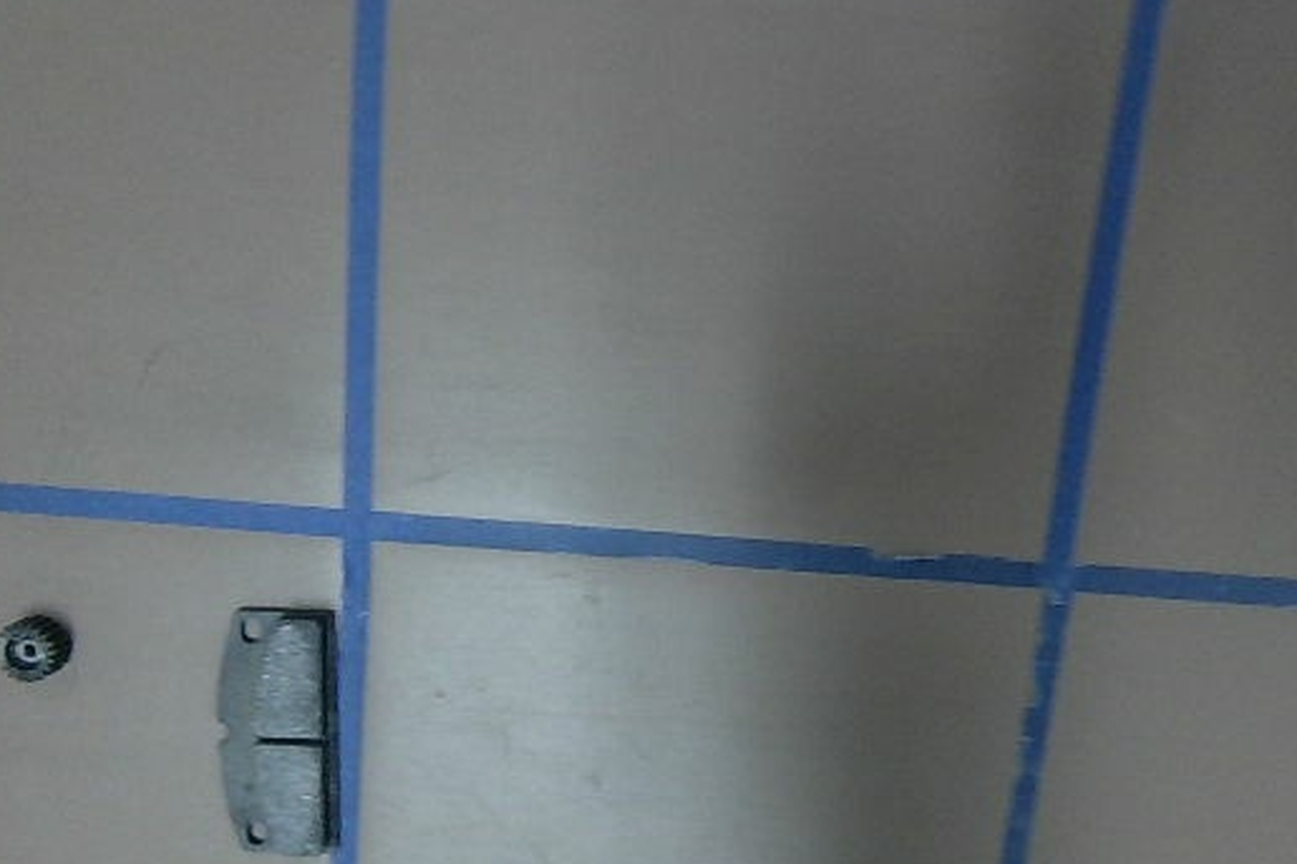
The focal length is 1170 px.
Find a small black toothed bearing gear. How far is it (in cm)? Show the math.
Position in the image: (33, 643)
Edges: (1, 663), (68, 629)
Size in the image = √((68 − 1)² + (663 − 629)²) = 75 px
Real size ≈ 2.4 cm
Distance from the camera = focal length × real size ÷ size in the image = 1170 × 2.4 ÷ 75 = 37.4 cm
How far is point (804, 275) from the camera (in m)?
0.379
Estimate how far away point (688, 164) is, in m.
0.372
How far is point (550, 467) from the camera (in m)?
0.393
